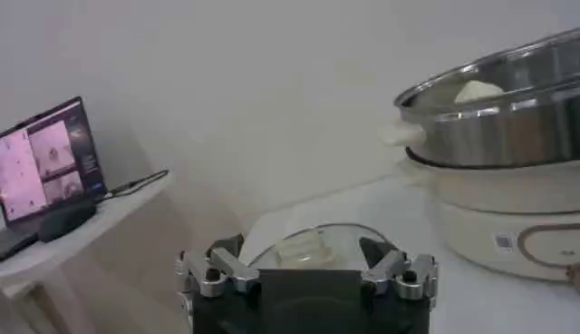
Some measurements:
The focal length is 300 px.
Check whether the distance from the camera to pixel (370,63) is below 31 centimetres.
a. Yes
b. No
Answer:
b
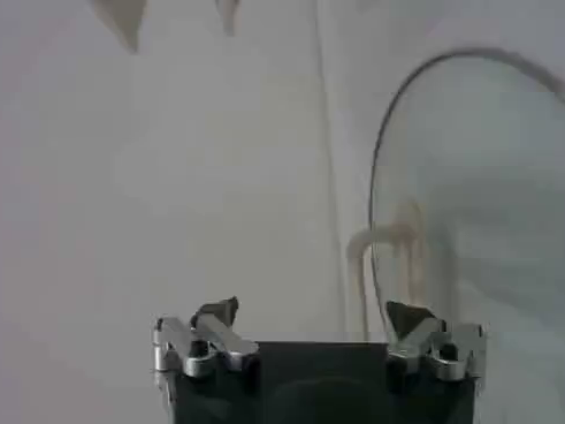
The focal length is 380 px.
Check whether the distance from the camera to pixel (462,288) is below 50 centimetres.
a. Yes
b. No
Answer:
a
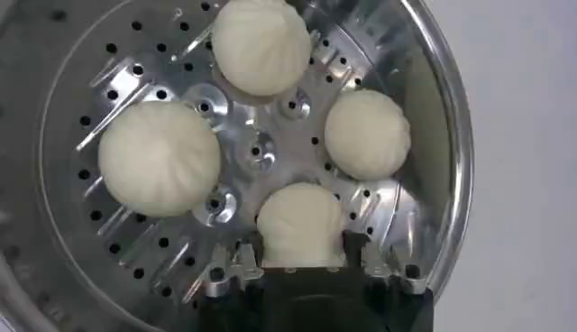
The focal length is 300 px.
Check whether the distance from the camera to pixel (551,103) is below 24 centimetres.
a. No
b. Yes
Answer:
a
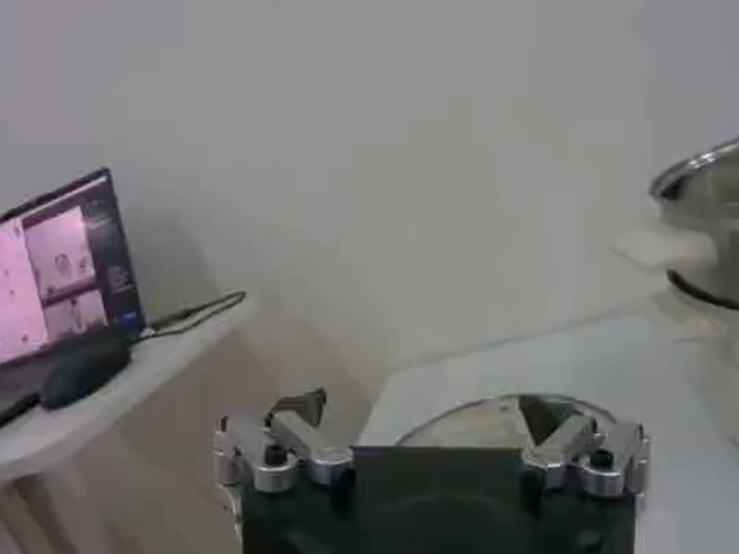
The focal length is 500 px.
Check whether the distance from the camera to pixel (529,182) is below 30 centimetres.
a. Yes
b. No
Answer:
b
